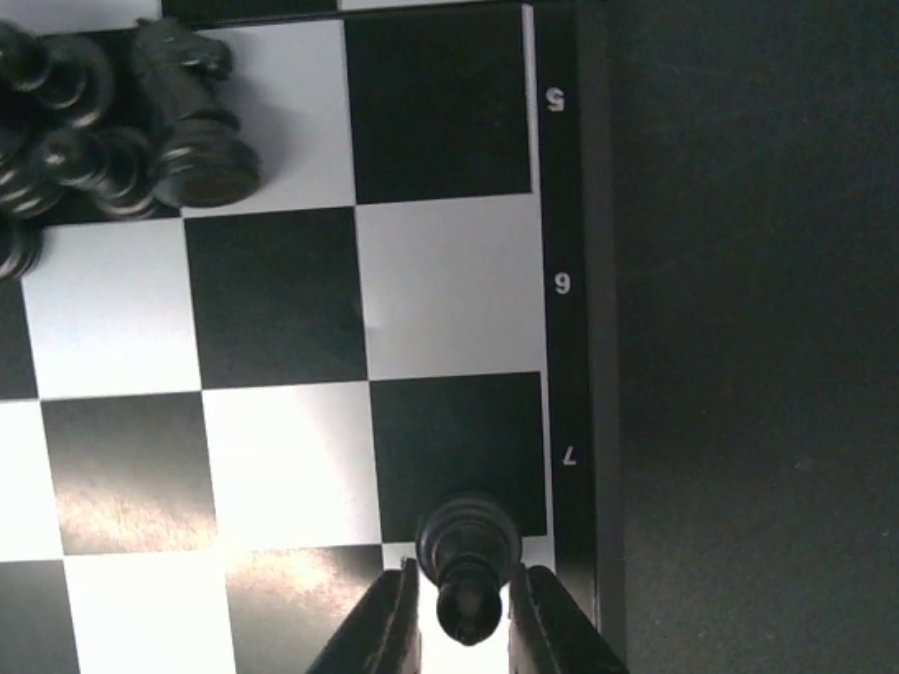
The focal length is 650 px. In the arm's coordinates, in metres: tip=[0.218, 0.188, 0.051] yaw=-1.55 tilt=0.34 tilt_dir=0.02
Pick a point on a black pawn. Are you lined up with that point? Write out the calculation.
Black pawn: at (470, 544)
Where the gripper would land: (464, 602)
Error right in the picture: about 0.001 m
Error up in the picture: about 0.003 m
Picture right, in the arm's axes = (cos(yaw), sin(yaw)) = (cos(-1.55), sin(-1.55)) = (0.021, -1.000)
Picture up, in the arm's axes = (-sin(yaw), cos(yaw)) = (1.000, 0.021)
Move = error right * picture right + error up * picture up = 0.001 * (0.021, -1.000) + 0.003 * (1.000, 0.021) = (0.003, -0.001) m
Target = tip + move = (0.218, 0.188) + (0.003, -0.001) = (0.221, 0.187) m
Distance to move = sqrt(0.003^2 + (-0.001)^2) = 0.003 m
Lined up (within 0.02 m)? 0.003 < 0.02, so yes
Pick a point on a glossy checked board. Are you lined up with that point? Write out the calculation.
Glossy checked board: at (195, 429)
Where the gripper would land: (464, 602)
Error right in the picture: about -0.051 m
Error up in the picture: about 0.021 m
Picture right, in the arm's axes = (cos(yaw), sin(yaw)) = (cos(-1.55), sin(-1.55)) = (0.021, -1.000)
Picture up, in the arm's axes = (-sin(yaw), cos(yaw)) = (1.000, 0.021)
Move = error right * picture right + error up * picture up = -0.051 * (0.021, -1.000) + 0.021 * (1.000, 0.021) = (0.020, 0.051) m
Target = tip + move = (0.218, 0.188) + (0.020, 0.051) = (0.238, 0.239) m
Distance to move = sqrt(0.020^2 + 0.051^2) = 0.055 m
Lined up (within 0.02 m)? 0.055 >= 0.02, so no
